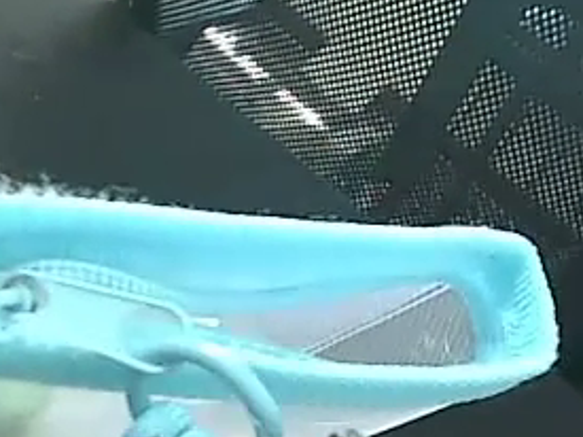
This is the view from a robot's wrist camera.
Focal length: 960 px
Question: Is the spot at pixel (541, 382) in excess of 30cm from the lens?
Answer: Yes

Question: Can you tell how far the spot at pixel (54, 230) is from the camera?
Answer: Along the camera's viewing axis, the spot at pixel (54, 230) is 13.8cm out.

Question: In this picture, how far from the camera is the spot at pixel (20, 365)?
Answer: The range from the camera to the spot at pixel (20, 365) is 13.9cm.

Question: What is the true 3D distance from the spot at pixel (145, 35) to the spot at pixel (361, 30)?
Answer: The segment joining the spot at pixel (145, 35) and the spot at pixel (361, 30) has a length of 13.5cm.

